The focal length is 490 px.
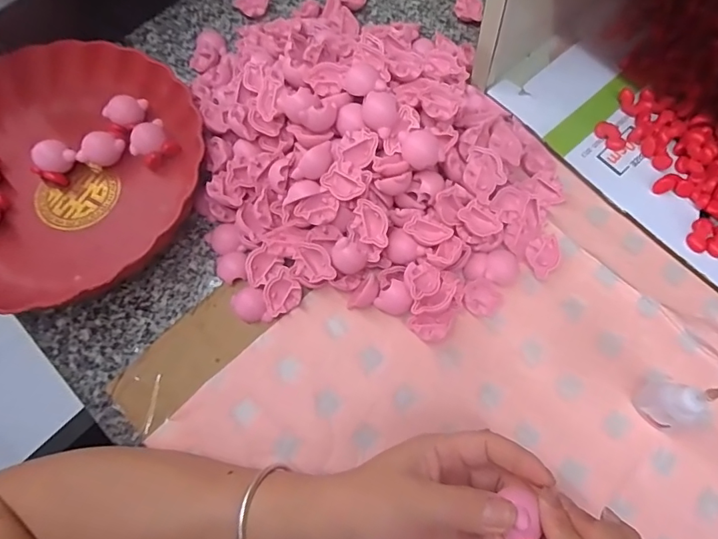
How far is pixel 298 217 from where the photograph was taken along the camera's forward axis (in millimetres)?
372

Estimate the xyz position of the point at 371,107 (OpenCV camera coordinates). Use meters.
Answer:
(0.011, -0.122, 0.369)

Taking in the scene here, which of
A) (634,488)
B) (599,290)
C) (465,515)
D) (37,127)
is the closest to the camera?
(465,515)

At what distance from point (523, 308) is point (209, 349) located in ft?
0.801

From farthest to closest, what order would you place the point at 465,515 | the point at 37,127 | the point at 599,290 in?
1. the point at 37,127
2. the point at 599,290
3. the point at 465,515

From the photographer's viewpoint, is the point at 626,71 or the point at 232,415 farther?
the point at 626,71

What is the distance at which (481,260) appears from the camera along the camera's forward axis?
385mm

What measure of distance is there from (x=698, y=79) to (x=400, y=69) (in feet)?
0.885

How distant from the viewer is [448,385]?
359 mm

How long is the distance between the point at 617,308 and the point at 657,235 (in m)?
0.073

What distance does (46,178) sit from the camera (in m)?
0.450

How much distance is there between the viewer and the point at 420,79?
386mm

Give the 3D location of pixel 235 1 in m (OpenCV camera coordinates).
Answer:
(-0.122, -0.273, 0.515)

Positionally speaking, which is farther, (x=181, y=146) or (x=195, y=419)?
(x=181, y=146)

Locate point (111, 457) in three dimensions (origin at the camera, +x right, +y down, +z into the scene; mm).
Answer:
(-153, 118, 327)

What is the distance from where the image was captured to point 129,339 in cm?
40.3

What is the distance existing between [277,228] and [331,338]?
0.097m

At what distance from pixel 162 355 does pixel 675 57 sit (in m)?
0.514

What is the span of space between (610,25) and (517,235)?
0.244 metres

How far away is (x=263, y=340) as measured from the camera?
38.8cm

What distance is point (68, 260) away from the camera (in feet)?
1.434

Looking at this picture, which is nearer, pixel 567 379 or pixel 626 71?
pixel 567 379

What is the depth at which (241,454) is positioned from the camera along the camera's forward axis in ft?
1.172
